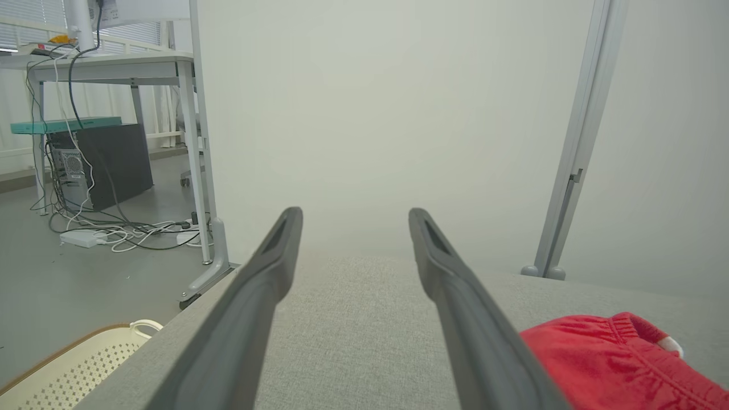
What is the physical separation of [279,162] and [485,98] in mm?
566

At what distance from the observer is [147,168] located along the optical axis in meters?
1.809

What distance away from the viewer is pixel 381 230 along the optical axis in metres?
0.789

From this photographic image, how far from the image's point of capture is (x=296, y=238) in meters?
0.090

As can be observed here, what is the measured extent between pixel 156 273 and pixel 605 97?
1450mm

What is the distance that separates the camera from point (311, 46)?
691 millimetres

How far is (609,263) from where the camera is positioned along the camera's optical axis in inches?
26.80

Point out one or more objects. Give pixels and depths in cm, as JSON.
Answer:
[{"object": "cream perforated basket", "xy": [69, 370], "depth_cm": 49.8}, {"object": "garment", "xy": [615, 364], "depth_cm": 18.8}]

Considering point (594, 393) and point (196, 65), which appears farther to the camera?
point (196, 65)

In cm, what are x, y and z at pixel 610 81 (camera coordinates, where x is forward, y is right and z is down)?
(57.4, 52.9, -25.4)

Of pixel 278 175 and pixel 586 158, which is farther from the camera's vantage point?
pixel 278 175

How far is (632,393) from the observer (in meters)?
0.169

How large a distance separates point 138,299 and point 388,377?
38.42 inches

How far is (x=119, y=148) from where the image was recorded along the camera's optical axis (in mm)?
1582

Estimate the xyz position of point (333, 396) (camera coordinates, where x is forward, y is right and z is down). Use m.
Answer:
(0.245, -0.028, 0.177)

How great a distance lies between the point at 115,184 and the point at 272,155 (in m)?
1.428

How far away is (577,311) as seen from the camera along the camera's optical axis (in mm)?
361

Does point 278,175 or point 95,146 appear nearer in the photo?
point 278,175
